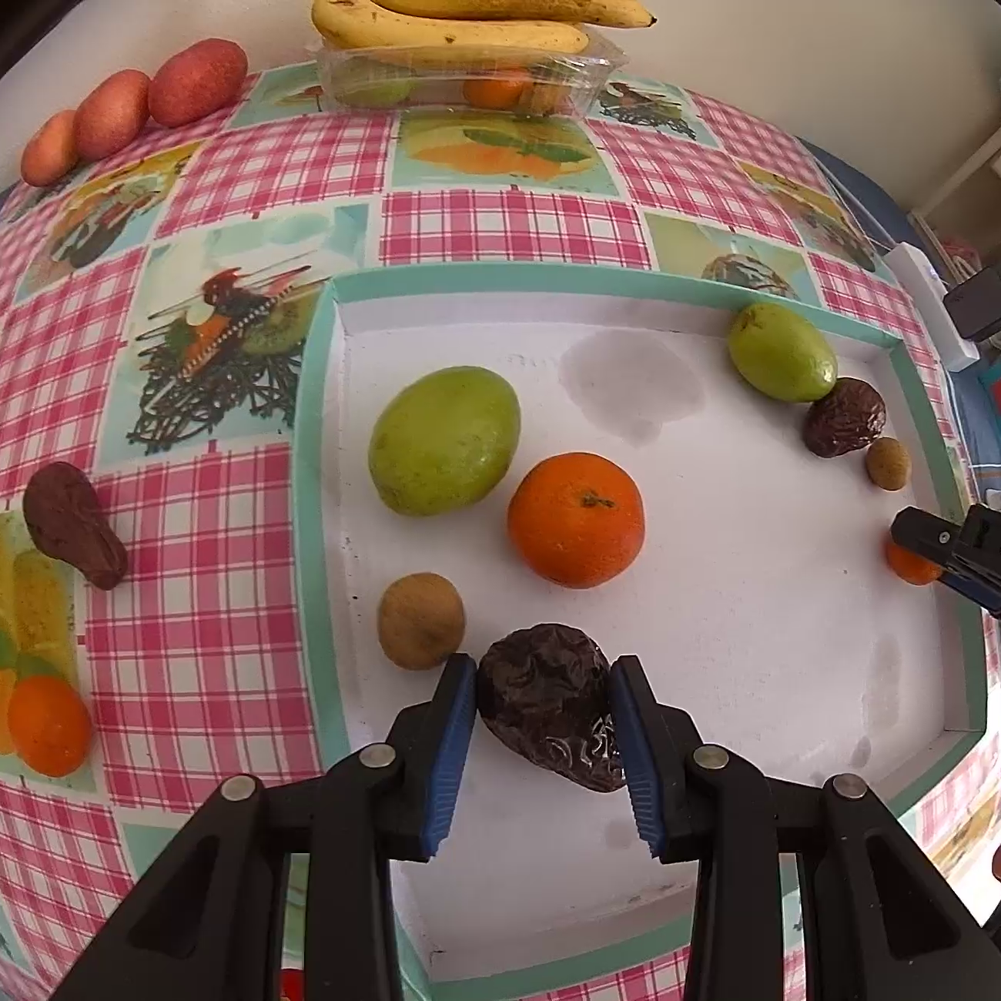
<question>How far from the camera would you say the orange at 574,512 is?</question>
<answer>0.122 meters.</answer>
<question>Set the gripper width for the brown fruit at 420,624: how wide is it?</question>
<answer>0.023 meters.</answer>
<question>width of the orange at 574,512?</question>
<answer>0.038 meters.</answer>
